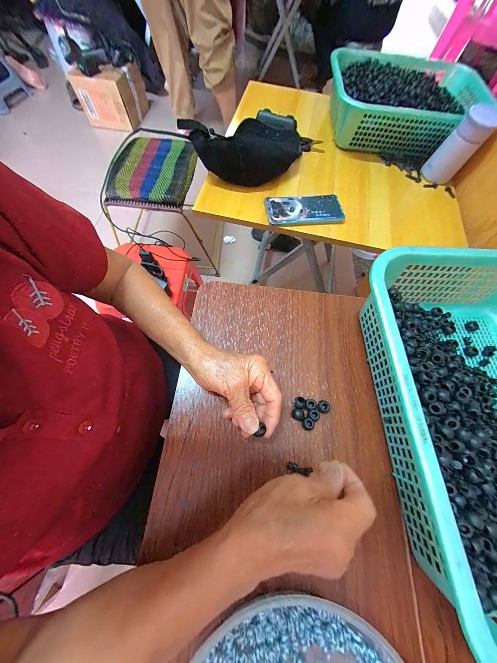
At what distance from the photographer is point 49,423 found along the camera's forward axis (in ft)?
0.636

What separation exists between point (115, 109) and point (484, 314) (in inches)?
91.26

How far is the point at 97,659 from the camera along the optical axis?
0.144 metres

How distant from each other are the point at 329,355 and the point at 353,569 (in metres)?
0.233

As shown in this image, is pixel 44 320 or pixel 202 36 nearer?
pixel 44 320

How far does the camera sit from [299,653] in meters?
0.198

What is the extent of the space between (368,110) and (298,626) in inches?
35.28

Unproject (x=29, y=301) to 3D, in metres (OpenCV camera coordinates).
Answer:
(-0.183, -0.025, 0.180)

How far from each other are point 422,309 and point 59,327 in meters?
0.483

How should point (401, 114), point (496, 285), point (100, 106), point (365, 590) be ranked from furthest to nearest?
point (100, 106) > point (401, 114) > point (496, 285) > point (365, 590)

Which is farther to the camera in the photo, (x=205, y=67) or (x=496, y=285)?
(x=205, y=67)

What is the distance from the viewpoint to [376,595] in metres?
0.212

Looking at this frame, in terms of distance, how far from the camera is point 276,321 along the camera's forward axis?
0.339 m

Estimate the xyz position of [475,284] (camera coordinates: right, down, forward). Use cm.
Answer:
(34.4, -7.1, 32.6)

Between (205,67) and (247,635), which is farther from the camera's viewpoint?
(205,67)

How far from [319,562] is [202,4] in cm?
209.2

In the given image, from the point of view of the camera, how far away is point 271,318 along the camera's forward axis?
34.1cm

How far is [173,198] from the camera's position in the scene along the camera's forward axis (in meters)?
0.708

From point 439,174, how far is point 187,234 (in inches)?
41.27

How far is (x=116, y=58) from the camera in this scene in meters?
1.449

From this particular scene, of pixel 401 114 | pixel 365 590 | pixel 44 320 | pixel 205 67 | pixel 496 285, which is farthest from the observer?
pixel 205 67

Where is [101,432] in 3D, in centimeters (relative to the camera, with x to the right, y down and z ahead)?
(-15.9, 10.9, 23.3)

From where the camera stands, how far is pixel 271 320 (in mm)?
339
